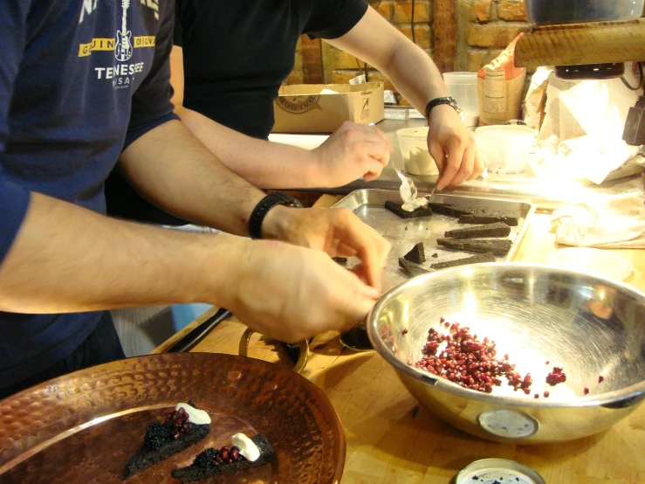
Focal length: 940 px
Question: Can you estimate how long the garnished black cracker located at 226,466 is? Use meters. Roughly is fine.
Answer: 0.11 m.

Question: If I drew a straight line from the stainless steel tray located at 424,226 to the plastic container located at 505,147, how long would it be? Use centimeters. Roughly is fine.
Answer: 26 cm.

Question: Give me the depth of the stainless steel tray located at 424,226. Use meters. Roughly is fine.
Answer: 1.62 m.

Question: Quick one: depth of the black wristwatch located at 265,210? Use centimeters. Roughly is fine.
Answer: 127 cm.

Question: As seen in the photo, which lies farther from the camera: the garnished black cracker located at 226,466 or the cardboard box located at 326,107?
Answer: The cardboard box.

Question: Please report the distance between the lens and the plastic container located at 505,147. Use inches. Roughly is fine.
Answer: 69 in.

